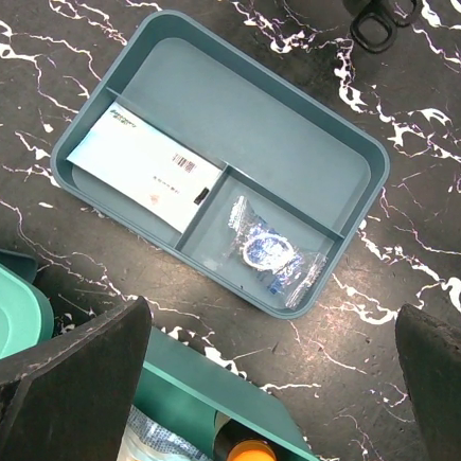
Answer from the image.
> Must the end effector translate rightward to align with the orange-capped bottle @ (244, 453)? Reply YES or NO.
NO
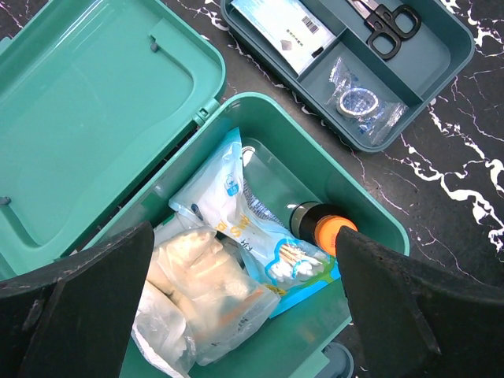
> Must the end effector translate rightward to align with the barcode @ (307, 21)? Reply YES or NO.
YES
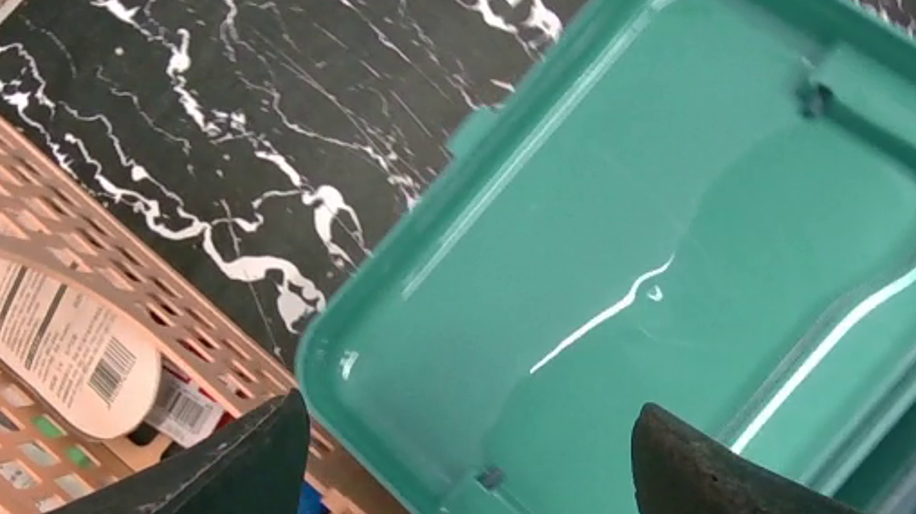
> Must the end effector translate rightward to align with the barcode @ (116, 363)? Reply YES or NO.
NO
